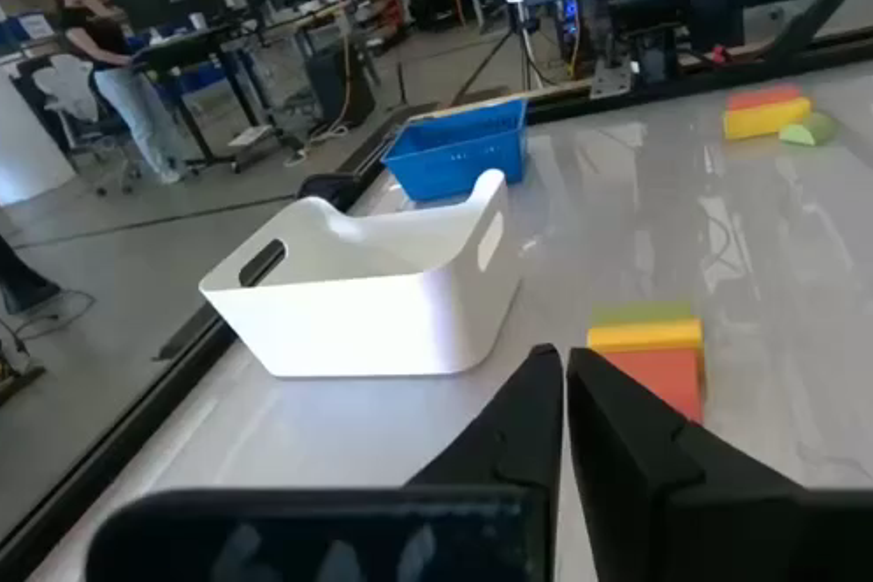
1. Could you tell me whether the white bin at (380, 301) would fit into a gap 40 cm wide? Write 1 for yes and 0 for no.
1
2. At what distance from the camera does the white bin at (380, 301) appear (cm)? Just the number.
34.4
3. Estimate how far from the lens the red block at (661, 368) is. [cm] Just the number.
26.7
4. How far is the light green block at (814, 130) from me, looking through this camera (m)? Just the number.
0.448
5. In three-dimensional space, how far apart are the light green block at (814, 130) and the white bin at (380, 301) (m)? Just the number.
0.360
